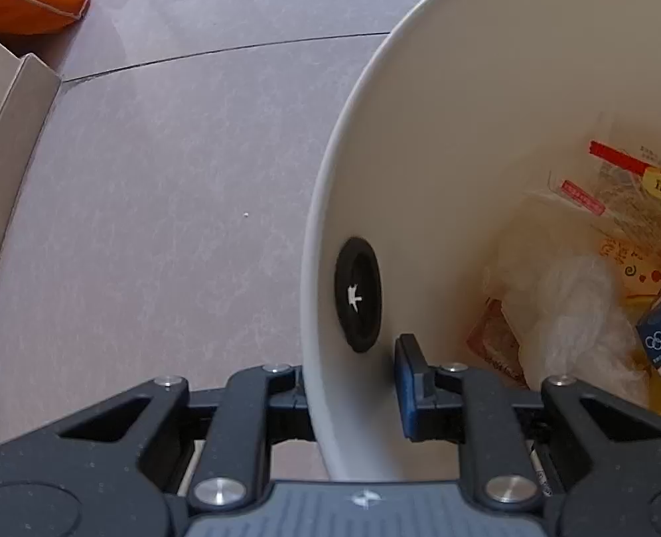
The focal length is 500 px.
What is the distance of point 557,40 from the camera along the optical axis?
0.519ft

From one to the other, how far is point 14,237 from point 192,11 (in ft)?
1.275

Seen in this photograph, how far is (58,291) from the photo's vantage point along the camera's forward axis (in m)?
0.513

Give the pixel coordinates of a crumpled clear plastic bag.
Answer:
(570, 313)

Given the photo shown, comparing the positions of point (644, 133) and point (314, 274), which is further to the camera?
point (644, 133)

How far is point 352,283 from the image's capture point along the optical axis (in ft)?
0.424

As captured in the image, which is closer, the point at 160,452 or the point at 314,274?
the point at 160,452

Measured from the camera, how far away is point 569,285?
0.230 metres

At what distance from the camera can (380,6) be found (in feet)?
1.552

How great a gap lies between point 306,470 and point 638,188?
307 mm

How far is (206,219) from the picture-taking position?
46.7cm

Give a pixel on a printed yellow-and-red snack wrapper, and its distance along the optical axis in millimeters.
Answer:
[636, 202], 218 millimeters

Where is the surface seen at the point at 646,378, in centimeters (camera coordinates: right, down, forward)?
(15.7, 5.9, 20.9)

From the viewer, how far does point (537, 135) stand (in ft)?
0.662

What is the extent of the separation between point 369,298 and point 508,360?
0.195m

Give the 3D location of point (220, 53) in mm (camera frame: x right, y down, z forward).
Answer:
(-133, -248, 530)

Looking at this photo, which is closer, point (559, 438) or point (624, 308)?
point (559, 438)

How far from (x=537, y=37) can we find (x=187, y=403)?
0.543 ft

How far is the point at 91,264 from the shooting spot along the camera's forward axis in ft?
1.656
